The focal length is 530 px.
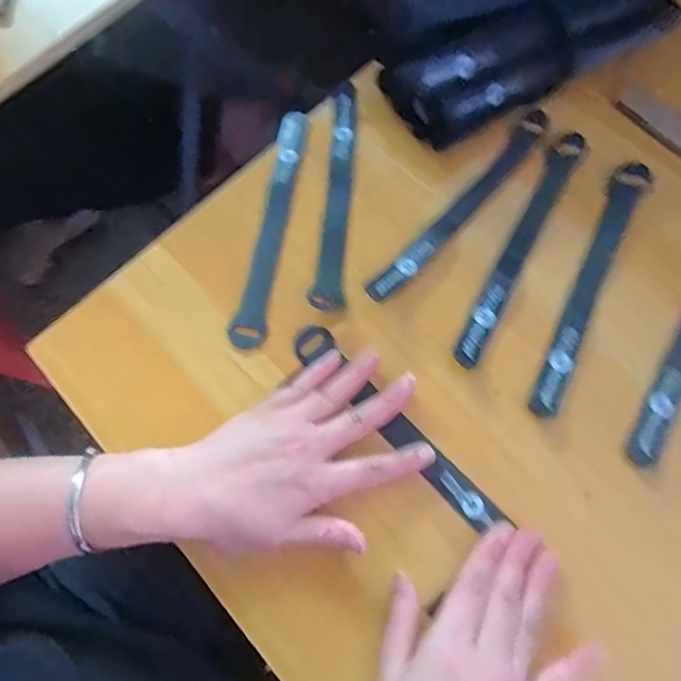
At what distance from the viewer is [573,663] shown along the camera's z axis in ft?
0.93

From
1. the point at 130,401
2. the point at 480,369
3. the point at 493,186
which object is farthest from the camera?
the point at 130,401

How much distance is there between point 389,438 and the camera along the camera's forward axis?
0.34 meters

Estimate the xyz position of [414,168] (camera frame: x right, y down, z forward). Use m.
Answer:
(0.060, -0.140, 0.431)

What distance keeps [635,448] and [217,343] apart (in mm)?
332

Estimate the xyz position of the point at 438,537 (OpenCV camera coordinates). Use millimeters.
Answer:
(61, 123, 329)

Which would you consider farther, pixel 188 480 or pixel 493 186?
pixel 493 186

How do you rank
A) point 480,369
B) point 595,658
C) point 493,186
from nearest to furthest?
point 595,658 < point 480,369 < point 493,186

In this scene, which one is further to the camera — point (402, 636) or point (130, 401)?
point (130, 401)

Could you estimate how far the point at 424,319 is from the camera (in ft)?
1.19

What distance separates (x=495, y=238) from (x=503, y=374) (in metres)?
0.10

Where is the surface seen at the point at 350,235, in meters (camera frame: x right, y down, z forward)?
(0.008, -0.078, 0.392)

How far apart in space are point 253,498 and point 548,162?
0.33 m

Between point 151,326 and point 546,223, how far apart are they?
1.058ft

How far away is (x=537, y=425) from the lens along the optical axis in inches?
13.45

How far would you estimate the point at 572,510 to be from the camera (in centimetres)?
31.8

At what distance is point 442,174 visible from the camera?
0.43 metres

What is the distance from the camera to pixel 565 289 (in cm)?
37.1

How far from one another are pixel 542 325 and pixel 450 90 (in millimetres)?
179

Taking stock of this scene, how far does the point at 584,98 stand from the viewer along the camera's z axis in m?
0.43

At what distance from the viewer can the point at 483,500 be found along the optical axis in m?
0.33

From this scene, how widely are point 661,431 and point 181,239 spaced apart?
0.36m

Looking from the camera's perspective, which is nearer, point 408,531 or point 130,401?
point 408,531
